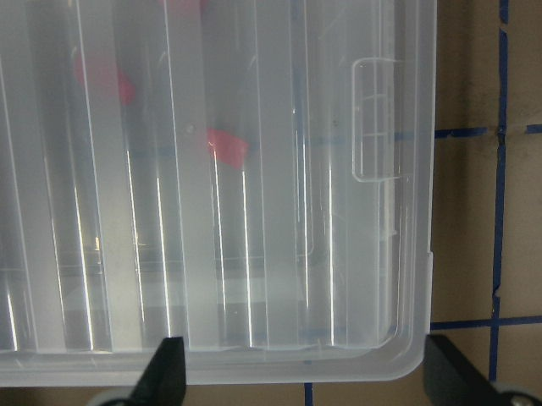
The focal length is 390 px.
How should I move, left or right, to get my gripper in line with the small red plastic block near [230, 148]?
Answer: left
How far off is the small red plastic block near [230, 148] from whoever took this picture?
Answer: 14.7 inches
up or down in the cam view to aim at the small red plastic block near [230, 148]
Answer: up
